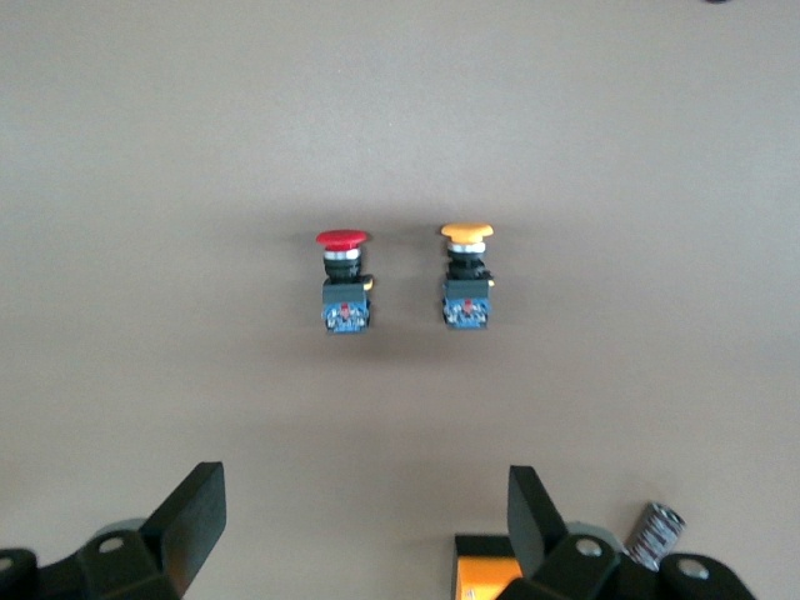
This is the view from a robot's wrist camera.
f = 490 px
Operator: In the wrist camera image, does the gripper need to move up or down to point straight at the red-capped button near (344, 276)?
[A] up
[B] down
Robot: A
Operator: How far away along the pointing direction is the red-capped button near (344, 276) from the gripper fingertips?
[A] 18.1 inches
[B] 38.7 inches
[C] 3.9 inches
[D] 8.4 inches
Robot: D
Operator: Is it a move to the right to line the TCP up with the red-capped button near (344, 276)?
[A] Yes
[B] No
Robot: B
